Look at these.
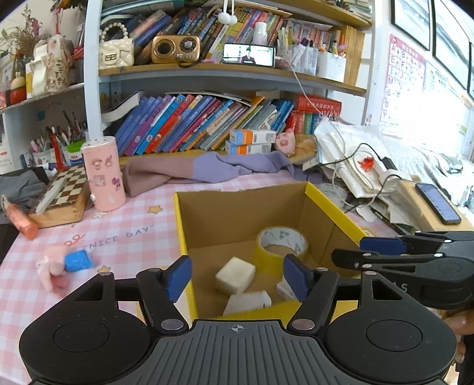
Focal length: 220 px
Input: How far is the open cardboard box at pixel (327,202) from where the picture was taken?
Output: approx. 0.325 m
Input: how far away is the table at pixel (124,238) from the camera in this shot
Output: approx. 0.379 m
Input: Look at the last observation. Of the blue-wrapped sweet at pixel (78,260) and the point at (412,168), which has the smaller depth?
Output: the blue-wrapped sweet at pixel (78,260)
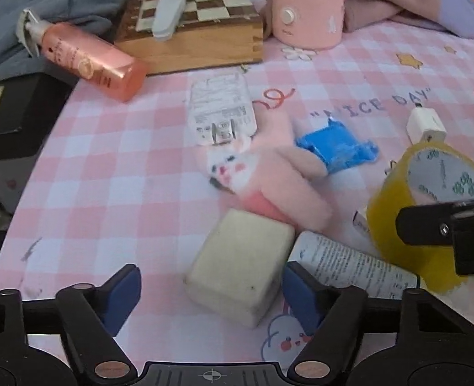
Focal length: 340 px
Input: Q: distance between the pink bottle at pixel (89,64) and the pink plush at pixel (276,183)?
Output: approx. 0.197 m
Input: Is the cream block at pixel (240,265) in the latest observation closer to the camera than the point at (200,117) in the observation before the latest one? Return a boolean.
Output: true
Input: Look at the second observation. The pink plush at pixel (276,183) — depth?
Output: approx. 0.180 m
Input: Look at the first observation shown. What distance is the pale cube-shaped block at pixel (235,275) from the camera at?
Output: approx. 0.293 m
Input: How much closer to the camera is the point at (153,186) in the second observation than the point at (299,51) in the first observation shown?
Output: 0.314 m
